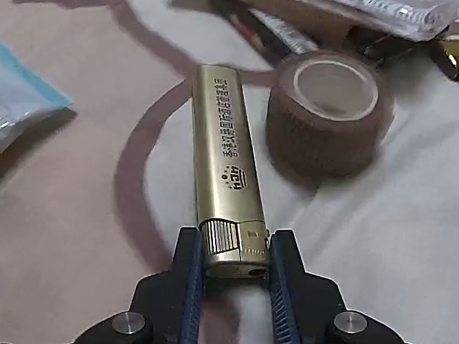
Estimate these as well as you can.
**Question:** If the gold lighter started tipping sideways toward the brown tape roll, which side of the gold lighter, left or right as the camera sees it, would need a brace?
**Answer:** right

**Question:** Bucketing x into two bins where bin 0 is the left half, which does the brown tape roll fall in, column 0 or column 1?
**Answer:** column 1

